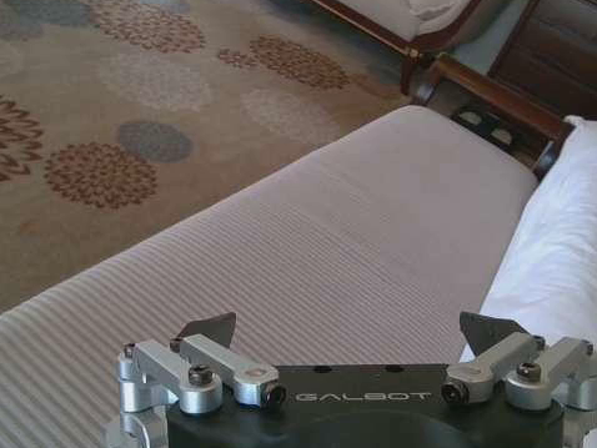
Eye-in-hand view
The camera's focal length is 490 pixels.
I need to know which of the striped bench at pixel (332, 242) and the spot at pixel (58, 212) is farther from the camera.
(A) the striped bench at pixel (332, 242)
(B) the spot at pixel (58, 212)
B
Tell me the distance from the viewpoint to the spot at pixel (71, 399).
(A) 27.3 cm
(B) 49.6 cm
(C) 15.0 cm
B
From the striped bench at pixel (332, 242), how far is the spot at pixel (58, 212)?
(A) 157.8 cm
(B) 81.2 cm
B
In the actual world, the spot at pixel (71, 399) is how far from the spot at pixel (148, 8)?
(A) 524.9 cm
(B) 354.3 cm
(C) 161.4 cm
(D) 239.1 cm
D
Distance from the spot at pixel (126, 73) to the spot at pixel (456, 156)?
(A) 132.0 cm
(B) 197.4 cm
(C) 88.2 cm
A
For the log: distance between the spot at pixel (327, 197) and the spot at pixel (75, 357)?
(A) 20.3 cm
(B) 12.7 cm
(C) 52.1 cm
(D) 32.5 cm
C
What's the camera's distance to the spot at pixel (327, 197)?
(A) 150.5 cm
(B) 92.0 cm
B
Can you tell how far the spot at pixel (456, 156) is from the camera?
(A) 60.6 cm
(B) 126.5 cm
B
